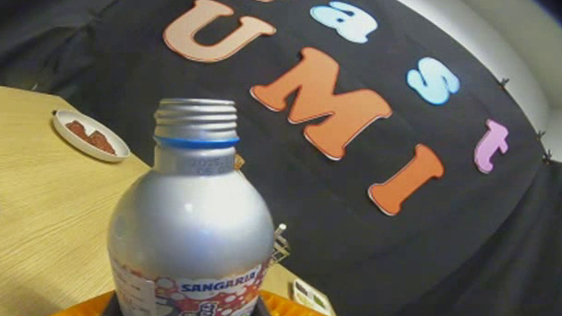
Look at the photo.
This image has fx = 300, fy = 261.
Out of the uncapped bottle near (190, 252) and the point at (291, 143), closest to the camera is the uncapped bottle near (190, 252).
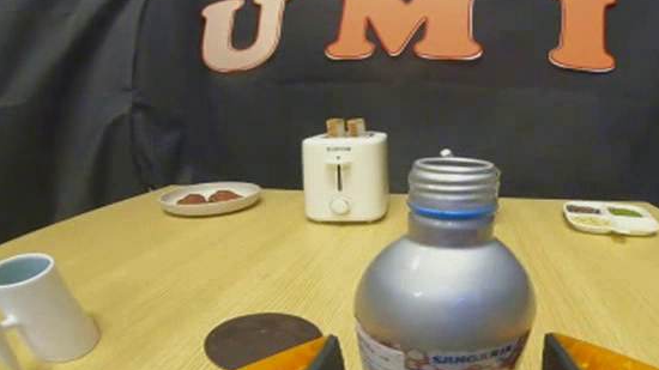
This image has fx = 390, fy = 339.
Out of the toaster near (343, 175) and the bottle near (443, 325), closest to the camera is the bottle.
